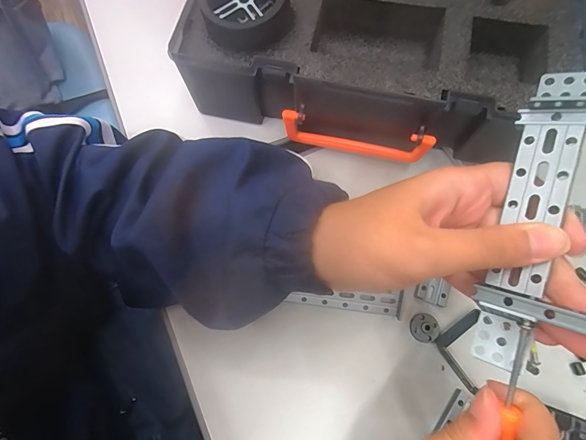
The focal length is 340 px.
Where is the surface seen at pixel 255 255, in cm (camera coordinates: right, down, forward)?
(-2.0, 1.9, 18.5)

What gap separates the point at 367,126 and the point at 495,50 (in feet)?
0.40

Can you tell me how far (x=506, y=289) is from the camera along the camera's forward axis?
0.16m

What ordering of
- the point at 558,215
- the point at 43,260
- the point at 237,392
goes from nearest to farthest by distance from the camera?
the point at 558,215, the point at 43,260, the point at 237,392

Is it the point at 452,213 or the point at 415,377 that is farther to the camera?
the point at 415,377

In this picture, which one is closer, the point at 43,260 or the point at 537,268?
the point at 537,268

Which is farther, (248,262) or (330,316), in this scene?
(330,316)

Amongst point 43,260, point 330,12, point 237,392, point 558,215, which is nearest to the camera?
point 558,215

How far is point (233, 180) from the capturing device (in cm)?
19.8

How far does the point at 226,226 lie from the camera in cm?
19.0

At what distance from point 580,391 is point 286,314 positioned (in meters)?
0.23

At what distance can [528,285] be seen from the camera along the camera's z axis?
6.12 inches

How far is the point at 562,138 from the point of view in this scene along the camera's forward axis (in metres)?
0.16

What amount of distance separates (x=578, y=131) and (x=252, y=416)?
10.17 inches

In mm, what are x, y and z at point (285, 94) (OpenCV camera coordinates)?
(-6, -101, 278)

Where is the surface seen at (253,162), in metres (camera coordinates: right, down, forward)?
(-0.024, -0.034, 0.206)

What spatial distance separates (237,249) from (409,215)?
9.1 centimetres

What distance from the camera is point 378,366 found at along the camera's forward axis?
0.26 metres

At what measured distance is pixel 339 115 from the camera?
0.28m

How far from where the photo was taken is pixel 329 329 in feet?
0.87

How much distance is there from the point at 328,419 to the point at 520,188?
19.9 cm

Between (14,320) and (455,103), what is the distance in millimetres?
329

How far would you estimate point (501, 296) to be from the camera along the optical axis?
0.534 ft
